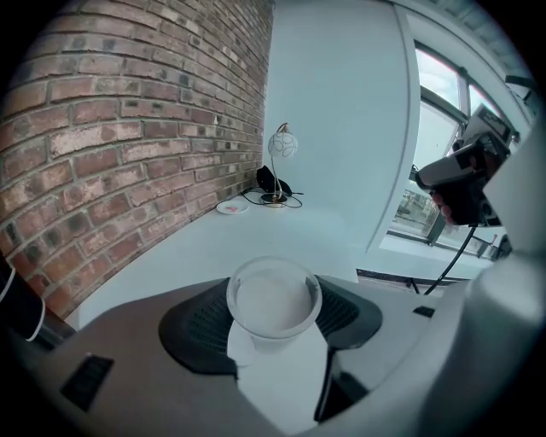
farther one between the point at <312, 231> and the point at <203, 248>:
the point at <312, 231>
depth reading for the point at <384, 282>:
104.8 cm
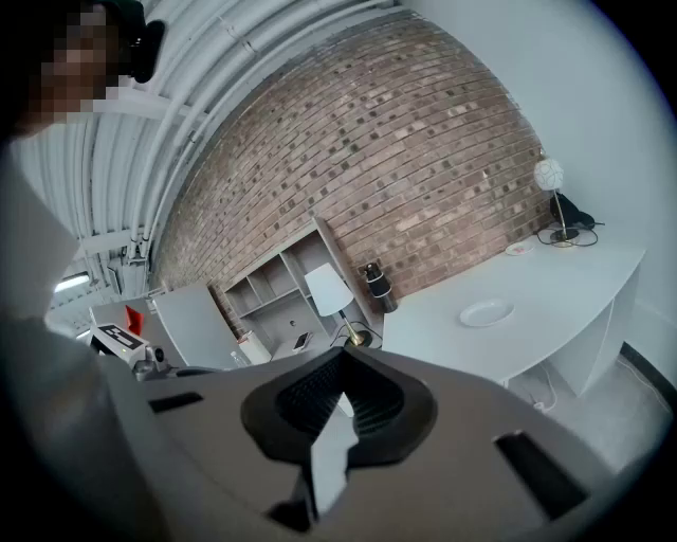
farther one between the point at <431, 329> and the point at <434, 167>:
the point at <434, 167>
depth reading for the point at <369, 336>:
65.5 cm
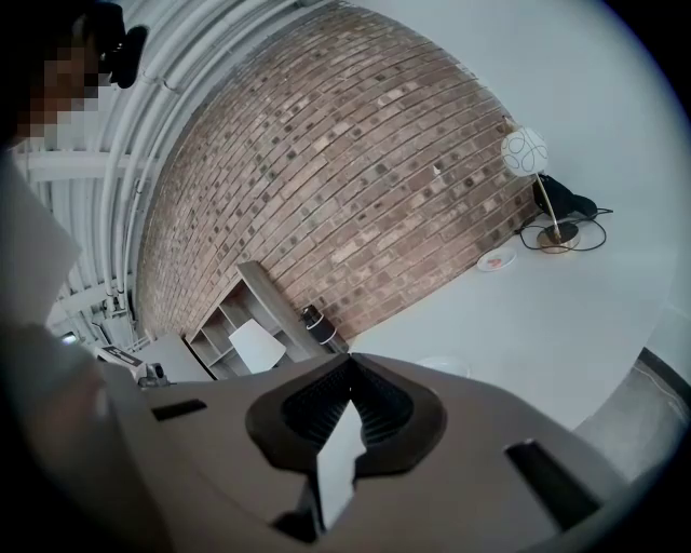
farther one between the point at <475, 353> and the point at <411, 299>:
the point at <411, 299>
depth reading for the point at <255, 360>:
48.3 cm
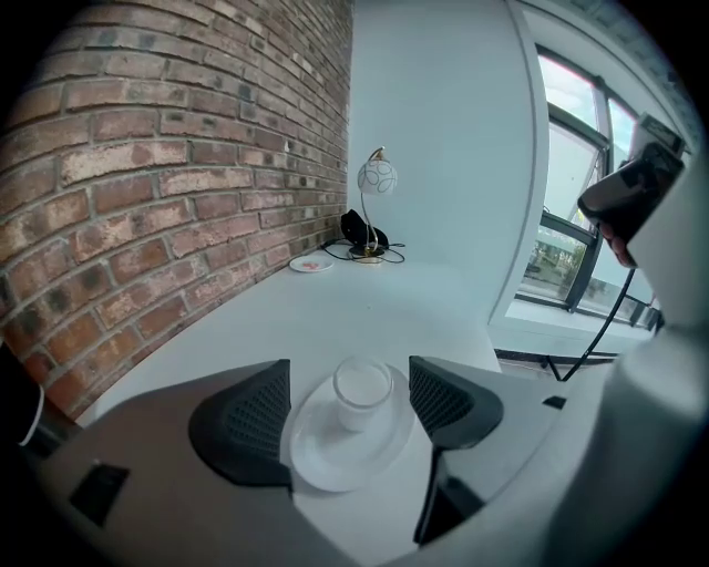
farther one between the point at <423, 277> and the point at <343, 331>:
the point at <423, 277>
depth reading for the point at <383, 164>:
45.0 cm
